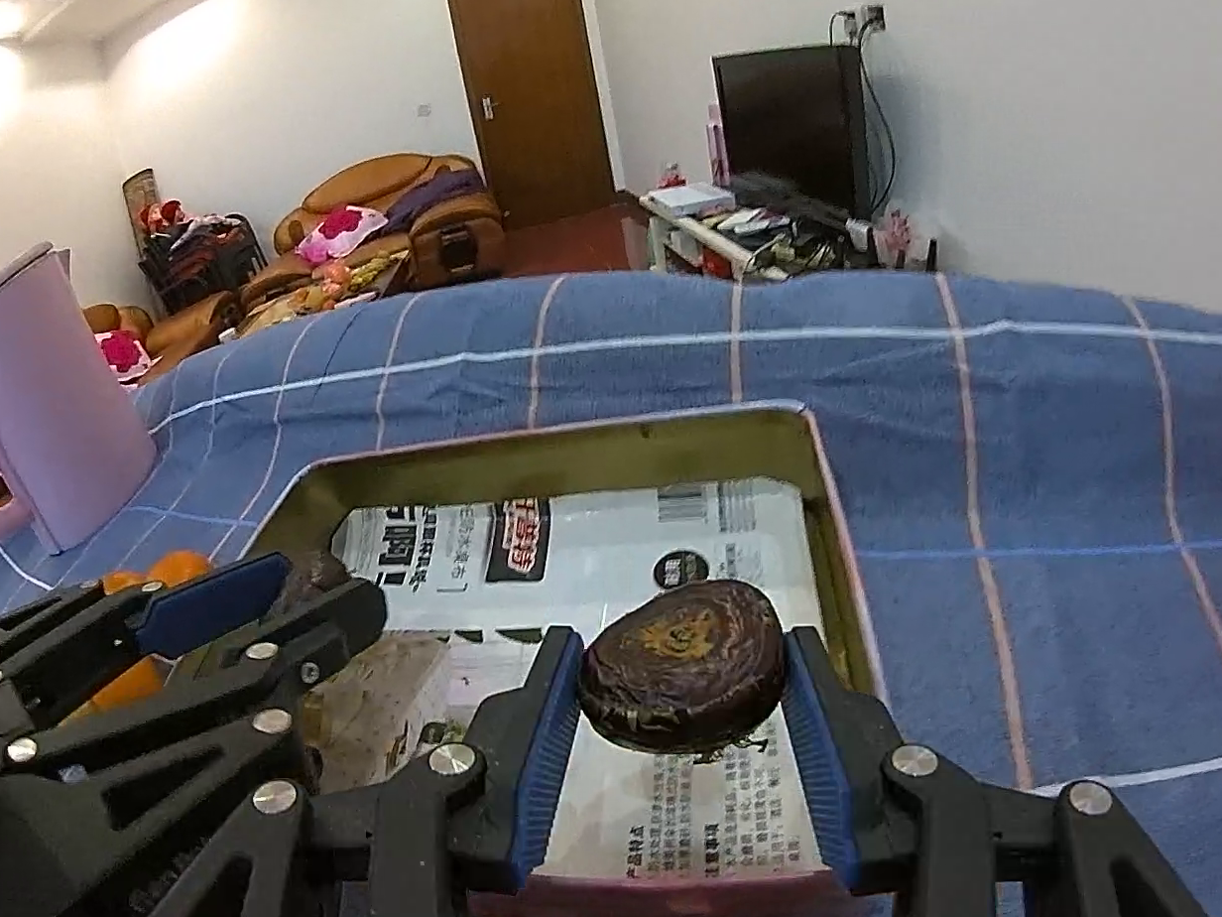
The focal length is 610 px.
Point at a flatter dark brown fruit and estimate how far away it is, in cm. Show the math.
Pixel: (681, 675)
Edges: (582, 666), (785, 666)
Size in the image = 785 - 582 = 203 px
Actual size ≈ 3.7 cm
Depth = focal length · actual size / size in the image = 610 · 3.7 / 203 = 11.1 cm
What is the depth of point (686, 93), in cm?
242.9
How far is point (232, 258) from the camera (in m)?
2.930
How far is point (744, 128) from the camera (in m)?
1.683
